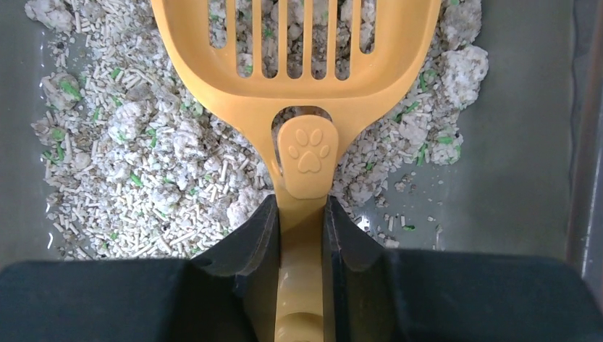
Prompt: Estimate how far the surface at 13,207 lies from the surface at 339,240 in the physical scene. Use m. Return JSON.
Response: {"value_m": 0.167}

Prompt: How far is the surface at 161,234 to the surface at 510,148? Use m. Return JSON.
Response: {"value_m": 0.168}

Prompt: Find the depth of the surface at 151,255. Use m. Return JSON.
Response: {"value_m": 0.163}

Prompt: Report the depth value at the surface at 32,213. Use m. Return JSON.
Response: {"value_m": 0.161}

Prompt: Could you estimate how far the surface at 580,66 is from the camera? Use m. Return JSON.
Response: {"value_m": 0.090}

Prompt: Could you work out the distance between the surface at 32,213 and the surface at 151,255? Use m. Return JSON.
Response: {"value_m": 0.066}

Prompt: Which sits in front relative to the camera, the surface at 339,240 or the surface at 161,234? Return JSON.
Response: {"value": "surface at 339,240"}

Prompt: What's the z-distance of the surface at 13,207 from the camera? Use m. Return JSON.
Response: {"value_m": 0.153}

